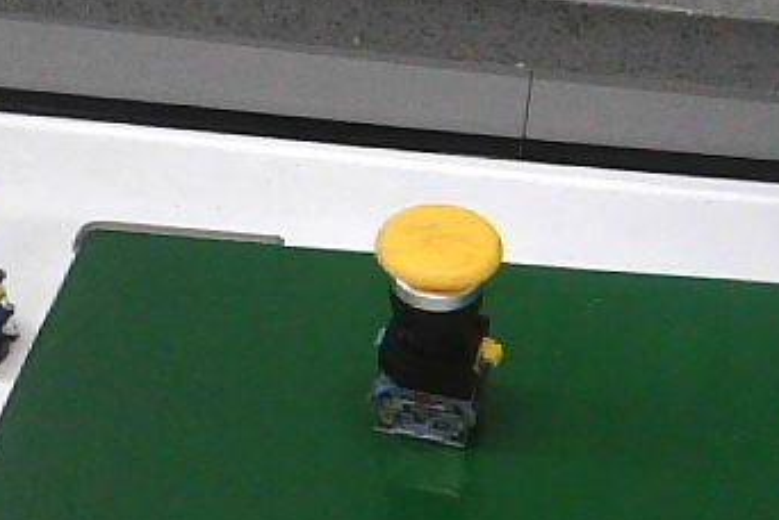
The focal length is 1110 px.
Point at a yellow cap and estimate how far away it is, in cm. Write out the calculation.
Location: (440, 249)
Endpoints: (376, 250), (502, 250)
Apparent size = 502 − 376 = 126 px
Real size ≈ 3.7 cm
Depth = focal length × real size / apparent size = 1110 × 3.7 / 126 = 32.6 cm
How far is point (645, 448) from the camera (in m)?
0.379
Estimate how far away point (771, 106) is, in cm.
59.1
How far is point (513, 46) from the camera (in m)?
0.569
